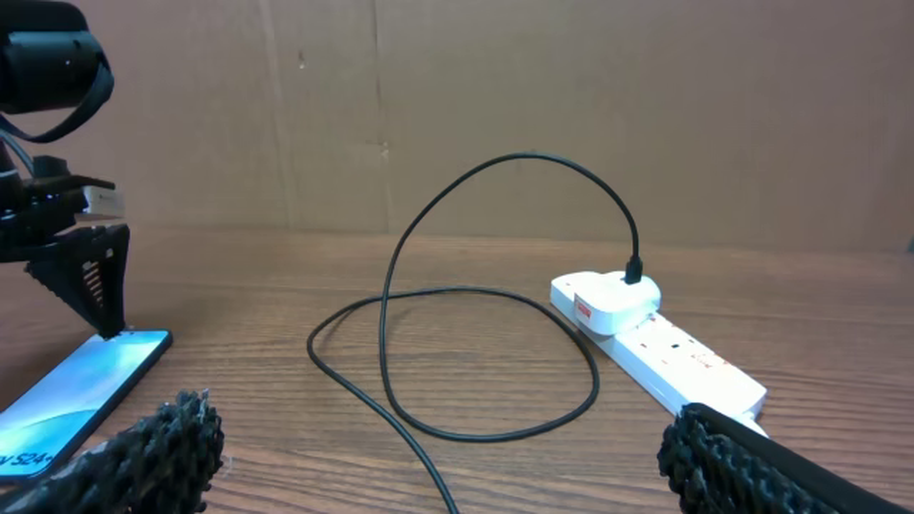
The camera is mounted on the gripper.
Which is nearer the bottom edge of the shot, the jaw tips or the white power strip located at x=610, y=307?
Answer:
the jaw tips
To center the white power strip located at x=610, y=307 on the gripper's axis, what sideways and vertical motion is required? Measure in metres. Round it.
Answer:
right 0.13, down 0.12
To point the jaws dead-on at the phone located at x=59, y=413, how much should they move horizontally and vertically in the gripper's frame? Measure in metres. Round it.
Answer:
left 0.29, down 0.17
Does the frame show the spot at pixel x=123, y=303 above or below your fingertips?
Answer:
above
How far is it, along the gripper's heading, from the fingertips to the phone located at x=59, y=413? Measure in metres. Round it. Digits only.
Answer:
0.18
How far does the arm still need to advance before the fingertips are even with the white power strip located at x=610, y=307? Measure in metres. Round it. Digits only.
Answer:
0.25
